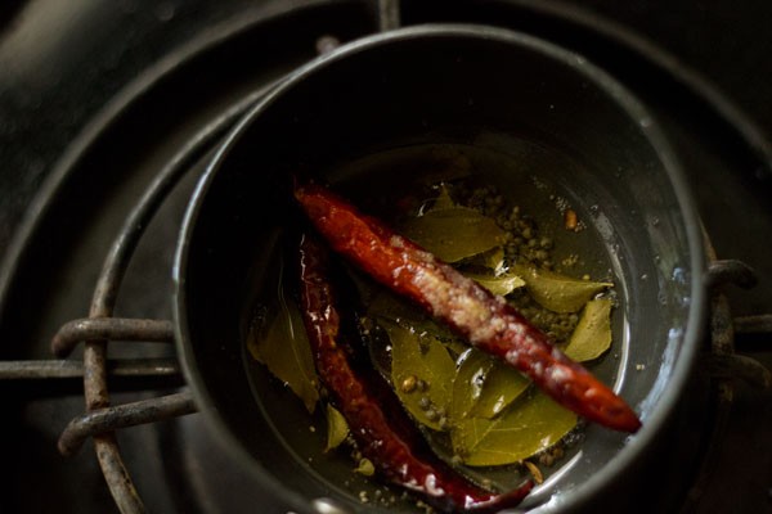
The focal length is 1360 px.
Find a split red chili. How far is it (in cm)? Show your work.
Pixel: (462, 307)
Edge pixels: (295, 189), (637, 428)
Apparent size = √((637 − 295)² + (428 − 189)²) = 417 px
True size ≈ 8.7 cm
Distance from the camera = focal length × true size / apparent size = 1360 × 8.7 / 417 = 28.4 cm
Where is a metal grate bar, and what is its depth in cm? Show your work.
Pixel: (124, 418)
Edge pixels: (59, 438), (192, 397)
Apparent size = √((192 − 59)² + (438 − 397)²) = 139 px
True size ≈ 2.8 cm
Distance from the camera = focal length × true size / apparent size = 1360 × 2.8 / 139 = 27.4 cm
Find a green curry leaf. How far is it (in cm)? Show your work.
Pixel: (512, 432)
Edge pixels: (454, 450), (574, 414)
Apparent size = √((574 − 454)² + (450 − 414)²) = 125 px
True size ≈ 2.6 cm
Distance from the camera = focal length × true size / apparent size = 1360 × 2.6 / 125 = 28.3 cm
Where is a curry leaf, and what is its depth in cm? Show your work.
Pixel: (287, 352)
Edge pixels: (281, 294), (312, 411)
Apparent size = √((312 − 281)² + (411 − 294)²) = 121 px
True size ≈ 2.6 cm
Distance from the camera = focal length × true size / apparent size = 1360 × 2.6 / 121 = 29.2 cm
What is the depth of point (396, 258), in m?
0.287
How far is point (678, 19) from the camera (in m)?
0.312
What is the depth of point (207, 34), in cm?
31.5
